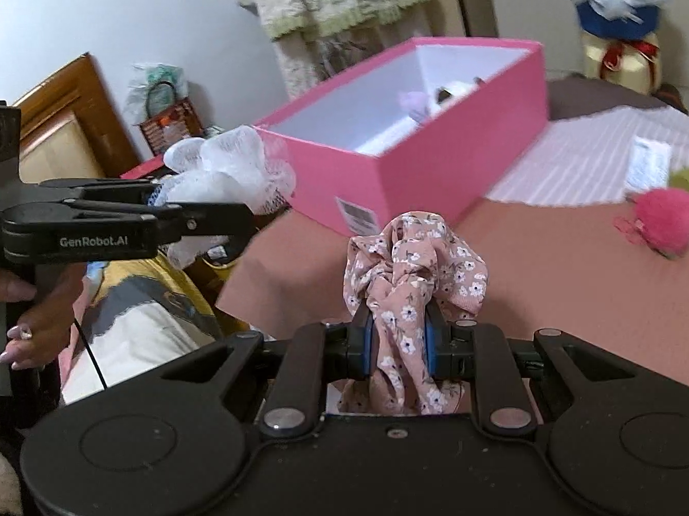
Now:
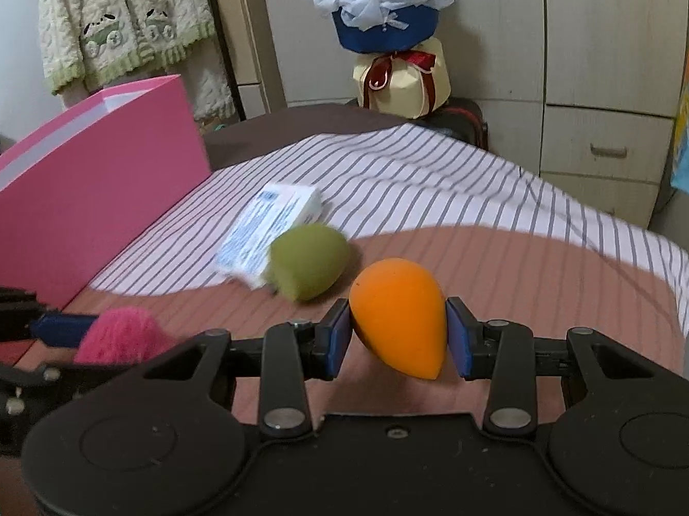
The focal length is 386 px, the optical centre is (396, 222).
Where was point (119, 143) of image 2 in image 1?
[515, 88]
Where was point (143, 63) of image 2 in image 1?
[364, 20]
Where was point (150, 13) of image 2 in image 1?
out of view
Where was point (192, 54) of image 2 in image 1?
[407, 15]
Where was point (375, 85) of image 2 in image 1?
[610, 65]
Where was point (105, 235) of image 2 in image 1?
[498, 159]
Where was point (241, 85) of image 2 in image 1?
hidden
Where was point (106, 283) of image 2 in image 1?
[506, 196]
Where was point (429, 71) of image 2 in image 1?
[651, 59]
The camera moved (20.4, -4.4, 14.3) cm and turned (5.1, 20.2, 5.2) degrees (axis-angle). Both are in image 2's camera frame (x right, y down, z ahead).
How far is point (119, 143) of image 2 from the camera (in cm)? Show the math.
In image 1: (515, 88)
Lens distortion: too large to triangulate
Depth: about 25.2 cm
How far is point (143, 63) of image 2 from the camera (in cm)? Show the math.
In image 1: (364, 20)
Lens distortion: too large to triangulate
Depth: about 84.7 cm
